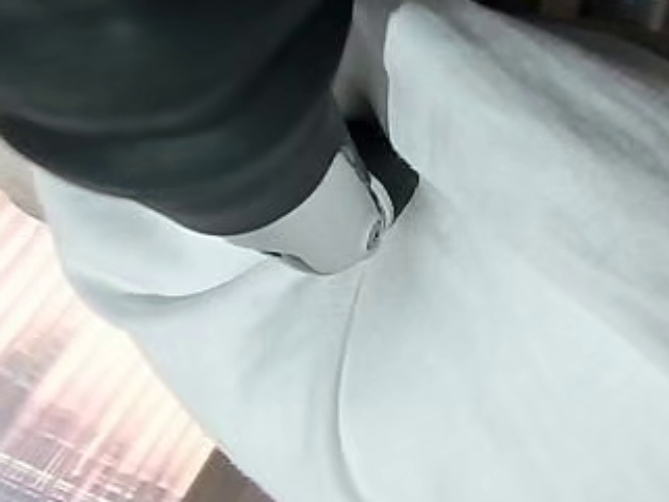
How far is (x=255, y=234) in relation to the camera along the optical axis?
0.10 metres

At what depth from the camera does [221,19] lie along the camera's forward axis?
0.229 feet

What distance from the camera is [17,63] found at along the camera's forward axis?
69mm

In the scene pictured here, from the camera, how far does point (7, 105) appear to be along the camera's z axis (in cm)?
7.4

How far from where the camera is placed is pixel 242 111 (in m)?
0.08

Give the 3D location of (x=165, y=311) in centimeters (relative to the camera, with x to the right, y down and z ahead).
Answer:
(-3.4, 1.2, 13.9)

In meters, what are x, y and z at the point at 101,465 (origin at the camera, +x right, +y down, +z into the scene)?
(-0.584, 0.544, 1.733)

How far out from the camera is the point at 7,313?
1.66m

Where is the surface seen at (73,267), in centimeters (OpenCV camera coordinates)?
(-4.8, 0.3, 12.9)

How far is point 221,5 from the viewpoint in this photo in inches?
2.72

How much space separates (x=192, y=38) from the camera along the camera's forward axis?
0.07 metres

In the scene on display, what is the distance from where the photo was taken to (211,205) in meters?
0.09
